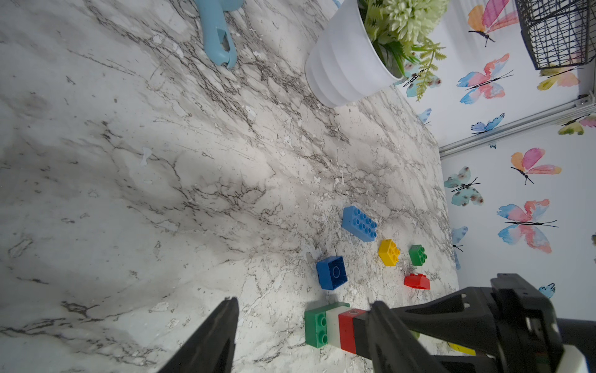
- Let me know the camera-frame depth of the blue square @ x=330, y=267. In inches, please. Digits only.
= 10.6
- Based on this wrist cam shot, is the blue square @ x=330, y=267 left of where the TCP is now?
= No
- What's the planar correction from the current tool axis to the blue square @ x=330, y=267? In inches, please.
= 1.5 right and 4.6 down
